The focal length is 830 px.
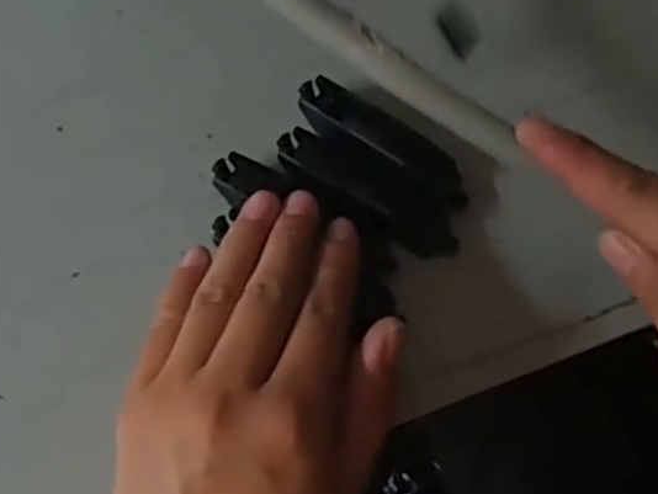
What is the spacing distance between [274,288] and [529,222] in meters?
0.116

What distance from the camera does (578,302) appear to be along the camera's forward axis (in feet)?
1.048

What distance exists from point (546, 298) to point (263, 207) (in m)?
0.114

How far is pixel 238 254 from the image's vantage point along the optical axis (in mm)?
281

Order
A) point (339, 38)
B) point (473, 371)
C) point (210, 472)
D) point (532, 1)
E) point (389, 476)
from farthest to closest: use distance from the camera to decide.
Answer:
point (389, 476) > point (532, 1) > point (473, 371) > point (339, 38) > point (210, 472)

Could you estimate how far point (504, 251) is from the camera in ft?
1.065

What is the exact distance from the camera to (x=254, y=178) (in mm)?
313

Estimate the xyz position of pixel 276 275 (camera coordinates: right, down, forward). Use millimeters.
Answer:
(-17, 9, 268)

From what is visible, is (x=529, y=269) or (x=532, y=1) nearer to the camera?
(x=529, y=269)

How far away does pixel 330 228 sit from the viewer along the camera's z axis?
292 mm

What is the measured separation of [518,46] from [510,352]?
0.433ft

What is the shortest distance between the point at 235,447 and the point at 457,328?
0.363 ft

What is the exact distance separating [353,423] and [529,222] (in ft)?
0.386

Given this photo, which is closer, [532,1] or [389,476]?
[532,1]

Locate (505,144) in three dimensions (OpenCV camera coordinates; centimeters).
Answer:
(5.7, -3.3, 27.0)

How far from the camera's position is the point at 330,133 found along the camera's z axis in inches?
12.58

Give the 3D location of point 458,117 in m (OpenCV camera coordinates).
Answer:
(0.042, -0.042, 0.271)

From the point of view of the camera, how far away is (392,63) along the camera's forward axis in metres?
0.270

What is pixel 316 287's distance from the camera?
0.884 ft

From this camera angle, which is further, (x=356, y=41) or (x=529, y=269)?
(x=529, y=269)

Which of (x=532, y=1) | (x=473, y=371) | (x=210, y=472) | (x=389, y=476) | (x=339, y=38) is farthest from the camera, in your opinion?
(x=389, y=476)

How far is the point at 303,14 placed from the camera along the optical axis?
10.58 inches

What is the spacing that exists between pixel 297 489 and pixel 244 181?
0.391 feet
